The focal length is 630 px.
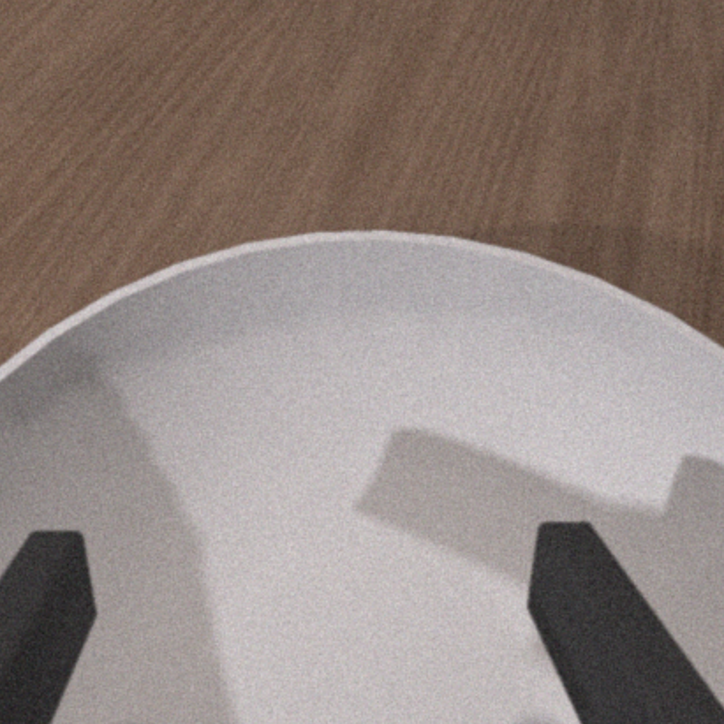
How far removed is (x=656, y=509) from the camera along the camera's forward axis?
6.06 inches

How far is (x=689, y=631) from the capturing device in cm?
14.4

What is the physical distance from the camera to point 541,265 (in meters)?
0.15

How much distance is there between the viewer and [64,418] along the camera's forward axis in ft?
0.47

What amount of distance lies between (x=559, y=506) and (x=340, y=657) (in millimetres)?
67

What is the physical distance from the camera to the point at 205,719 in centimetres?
14.0

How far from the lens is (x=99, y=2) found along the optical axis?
0.33 m

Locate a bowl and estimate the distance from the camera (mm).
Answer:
(333, 555), 163 mm

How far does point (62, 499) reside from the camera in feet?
0.48

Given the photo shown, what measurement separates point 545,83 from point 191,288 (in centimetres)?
21.4

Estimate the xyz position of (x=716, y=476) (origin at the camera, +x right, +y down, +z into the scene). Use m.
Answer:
(0.078, 0.026, 0.146)

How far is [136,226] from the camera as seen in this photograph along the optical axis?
0.768ft

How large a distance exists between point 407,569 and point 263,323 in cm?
7.4

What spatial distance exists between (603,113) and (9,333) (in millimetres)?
254

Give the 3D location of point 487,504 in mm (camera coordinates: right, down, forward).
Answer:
(33, 38, 169)
